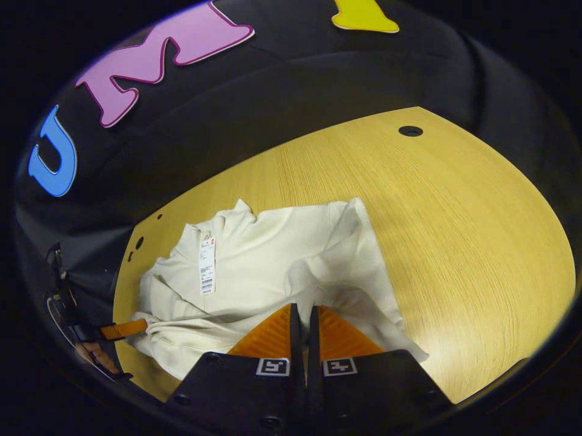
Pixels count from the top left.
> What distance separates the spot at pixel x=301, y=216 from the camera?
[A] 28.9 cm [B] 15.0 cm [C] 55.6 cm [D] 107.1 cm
[A] 28.9 cm
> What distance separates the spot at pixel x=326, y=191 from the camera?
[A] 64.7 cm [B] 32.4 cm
[B] 32.4 cm
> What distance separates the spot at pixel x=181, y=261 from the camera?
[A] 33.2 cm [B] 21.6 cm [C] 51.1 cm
[A] 33.2 cm
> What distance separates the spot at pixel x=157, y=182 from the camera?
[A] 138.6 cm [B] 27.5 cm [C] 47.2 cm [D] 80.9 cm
[C] 47.2 cm
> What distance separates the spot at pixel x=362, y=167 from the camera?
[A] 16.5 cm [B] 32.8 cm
[B] 32.8 cm
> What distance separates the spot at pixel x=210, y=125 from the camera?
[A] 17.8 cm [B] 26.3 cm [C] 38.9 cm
[C] 38.9 cm
